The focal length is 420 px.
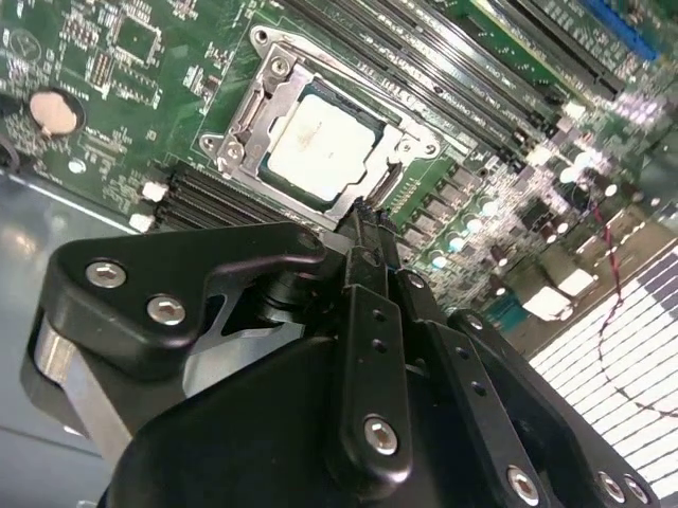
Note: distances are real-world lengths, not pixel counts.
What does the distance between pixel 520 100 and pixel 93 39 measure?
0.192m

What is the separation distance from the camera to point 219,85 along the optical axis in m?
0.191

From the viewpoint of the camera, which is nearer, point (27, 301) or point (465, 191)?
point (465, 191)

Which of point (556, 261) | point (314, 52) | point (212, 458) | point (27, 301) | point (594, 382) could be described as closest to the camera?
point (212, 458)

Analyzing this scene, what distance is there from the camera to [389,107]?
0.644ft

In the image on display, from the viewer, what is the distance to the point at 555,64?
0.186 metres

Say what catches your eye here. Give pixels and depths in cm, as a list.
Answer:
- thin silvery-grey square cpu cover (248,115): 19.2 cm
- small silvery-beige square cpu (323,142): 19.8 cm

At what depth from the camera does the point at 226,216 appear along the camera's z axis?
227 mm

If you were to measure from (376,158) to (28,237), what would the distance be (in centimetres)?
19.3

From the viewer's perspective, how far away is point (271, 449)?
6.0 centimetres

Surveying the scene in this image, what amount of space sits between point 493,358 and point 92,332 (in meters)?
0.087

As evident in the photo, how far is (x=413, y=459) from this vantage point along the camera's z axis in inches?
2.69

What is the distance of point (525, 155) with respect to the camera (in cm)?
19.8

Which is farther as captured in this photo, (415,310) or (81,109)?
(81,109)

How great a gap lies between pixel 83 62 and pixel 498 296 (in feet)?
0.835

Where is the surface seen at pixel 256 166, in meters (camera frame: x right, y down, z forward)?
(-0.039, -0.042, 0.205)

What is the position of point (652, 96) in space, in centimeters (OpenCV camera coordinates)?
(14.9, -7.4, 19.6)

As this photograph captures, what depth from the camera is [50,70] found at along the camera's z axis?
7.32 inches
